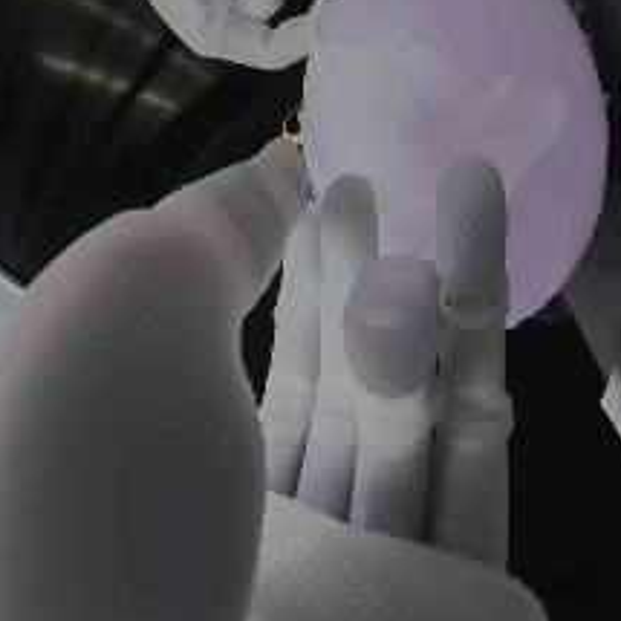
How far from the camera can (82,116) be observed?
106.9cm

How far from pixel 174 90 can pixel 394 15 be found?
3.960 ft

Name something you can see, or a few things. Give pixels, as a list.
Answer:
- pale balloon [466, 134]

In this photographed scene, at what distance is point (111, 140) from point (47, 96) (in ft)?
0.819

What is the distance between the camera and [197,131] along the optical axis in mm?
1252

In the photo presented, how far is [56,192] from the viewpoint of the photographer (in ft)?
3.948

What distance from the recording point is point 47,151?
1095 millimetres

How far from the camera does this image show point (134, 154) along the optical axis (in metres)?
1.227

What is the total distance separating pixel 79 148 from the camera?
1.136 m

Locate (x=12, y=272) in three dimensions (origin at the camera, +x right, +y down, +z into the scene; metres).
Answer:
(-1.275, -0.136, 1.365)

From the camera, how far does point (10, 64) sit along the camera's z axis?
34.08 inches

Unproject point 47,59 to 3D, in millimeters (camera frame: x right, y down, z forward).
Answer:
(-761, -629, 908)

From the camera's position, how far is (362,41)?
0.136 meters
